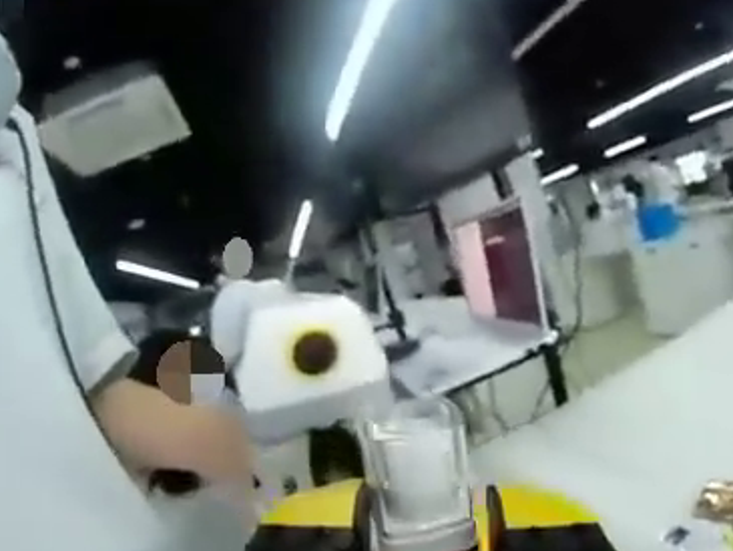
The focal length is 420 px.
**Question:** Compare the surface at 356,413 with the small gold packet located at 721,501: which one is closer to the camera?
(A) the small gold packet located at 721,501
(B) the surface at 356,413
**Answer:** B

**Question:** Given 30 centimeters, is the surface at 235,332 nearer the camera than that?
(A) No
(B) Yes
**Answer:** B

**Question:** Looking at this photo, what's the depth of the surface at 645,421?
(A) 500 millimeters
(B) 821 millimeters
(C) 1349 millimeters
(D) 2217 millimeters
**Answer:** A

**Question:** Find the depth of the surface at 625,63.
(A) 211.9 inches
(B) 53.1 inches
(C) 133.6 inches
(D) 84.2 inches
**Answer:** C

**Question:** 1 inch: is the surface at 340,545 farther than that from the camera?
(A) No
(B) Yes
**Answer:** B

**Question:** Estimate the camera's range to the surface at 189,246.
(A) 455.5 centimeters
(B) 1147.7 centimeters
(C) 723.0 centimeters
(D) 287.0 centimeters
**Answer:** A

